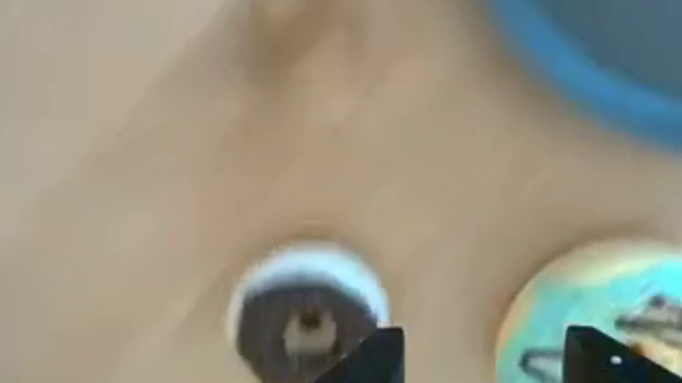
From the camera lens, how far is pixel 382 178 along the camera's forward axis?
0.708 feet

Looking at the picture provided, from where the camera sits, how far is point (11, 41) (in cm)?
20.3

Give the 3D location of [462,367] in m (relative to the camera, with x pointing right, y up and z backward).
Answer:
(0.043, -0.062, -0.237)

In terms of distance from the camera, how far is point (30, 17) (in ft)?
0.66

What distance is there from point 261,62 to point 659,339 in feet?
0.48

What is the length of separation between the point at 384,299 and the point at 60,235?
0.340 feet

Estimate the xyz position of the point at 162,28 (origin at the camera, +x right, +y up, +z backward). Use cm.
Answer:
(-5.0, 4.6, -20.2)

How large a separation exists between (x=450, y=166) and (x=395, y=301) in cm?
5.0

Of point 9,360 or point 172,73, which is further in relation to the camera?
point 9,360

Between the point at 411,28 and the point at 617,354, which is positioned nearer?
the point at 617,354

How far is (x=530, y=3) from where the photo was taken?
0.626 ft

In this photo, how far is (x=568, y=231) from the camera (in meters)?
0.22

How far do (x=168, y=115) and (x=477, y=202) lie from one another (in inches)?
3.88

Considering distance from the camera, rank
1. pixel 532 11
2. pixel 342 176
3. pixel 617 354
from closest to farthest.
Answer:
pixel 617 354 → pixel 532 11 → pixel 342 176

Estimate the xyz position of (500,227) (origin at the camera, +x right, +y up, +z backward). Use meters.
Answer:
(0.053, -0.012, -0.221)

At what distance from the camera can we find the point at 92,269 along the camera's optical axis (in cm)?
22.4

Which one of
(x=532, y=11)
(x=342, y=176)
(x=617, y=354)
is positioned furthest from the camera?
(x=342, y=176)

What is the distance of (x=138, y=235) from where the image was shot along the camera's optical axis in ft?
0.72

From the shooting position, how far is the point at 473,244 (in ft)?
0.73

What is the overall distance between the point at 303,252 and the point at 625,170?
0.352ft

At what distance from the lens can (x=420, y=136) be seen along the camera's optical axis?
8.34 inches

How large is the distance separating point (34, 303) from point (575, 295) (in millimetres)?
172
